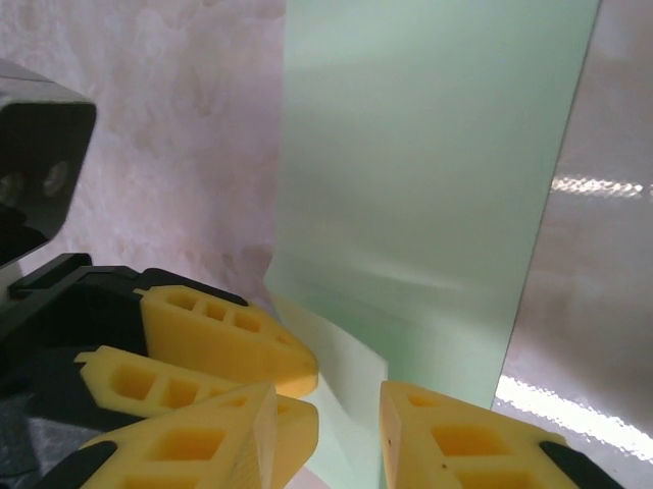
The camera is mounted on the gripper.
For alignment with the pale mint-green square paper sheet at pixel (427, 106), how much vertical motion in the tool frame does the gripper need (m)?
up: 0.060

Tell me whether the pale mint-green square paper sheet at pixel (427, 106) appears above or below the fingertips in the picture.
above

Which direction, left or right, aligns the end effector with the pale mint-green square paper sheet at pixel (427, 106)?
right

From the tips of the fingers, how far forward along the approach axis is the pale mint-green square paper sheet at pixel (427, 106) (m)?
0.046

